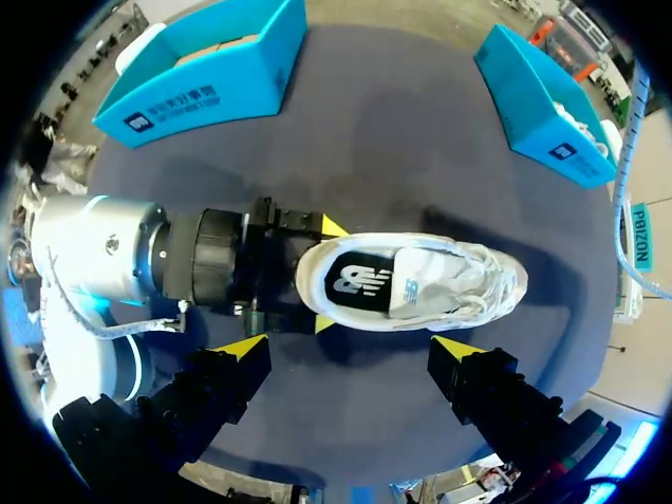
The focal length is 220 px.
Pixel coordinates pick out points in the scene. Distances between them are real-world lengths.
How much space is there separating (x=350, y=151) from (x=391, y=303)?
0.207 meters

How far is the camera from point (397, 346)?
0.260 m

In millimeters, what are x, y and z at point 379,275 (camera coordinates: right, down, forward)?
(46, 24, 227)

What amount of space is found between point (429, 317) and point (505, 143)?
0.368m

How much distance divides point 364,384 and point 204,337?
231 millimetres

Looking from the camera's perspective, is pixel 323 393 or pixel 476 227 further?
pixel 476 227

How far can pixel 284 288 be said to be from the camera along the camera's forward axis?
0.872 ft

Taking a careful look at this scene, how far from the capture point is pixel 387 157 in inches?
11.06

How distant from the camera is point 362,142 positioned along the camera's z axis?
283mm

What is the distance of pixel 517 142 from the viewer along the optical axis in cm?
26.2

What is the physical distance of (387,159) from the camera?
281 mm

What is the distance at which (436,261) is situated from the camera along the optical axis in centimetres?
18.6

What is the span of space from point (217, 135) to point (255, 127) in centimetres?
6.8

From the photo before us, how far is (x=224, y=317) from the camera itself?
0.860 feet

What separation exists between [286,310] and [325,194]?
15.2 cm

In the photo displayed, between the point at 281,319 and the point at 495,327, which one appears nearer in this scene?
the point at 281,319

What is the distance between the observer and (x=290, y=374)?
0.256 metres

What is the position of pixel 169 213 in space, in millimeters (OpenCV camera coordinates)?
(-262, -61, 274)

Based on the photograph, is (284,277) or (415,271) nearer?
(415,271)

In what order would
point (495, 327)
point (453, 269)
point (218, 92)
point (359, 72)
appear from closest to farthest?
point (453, 269), point (218, 92), point (495, 327), point (359, 72)

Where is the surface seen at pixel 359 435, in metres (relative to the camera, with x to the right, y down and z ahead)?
(0.030, 0.274, 0.247)

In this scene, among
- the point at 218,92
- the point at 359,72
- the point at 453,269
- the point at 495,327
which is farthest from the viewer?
the point at 359,72

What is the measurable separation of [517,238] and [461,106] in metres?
0.254
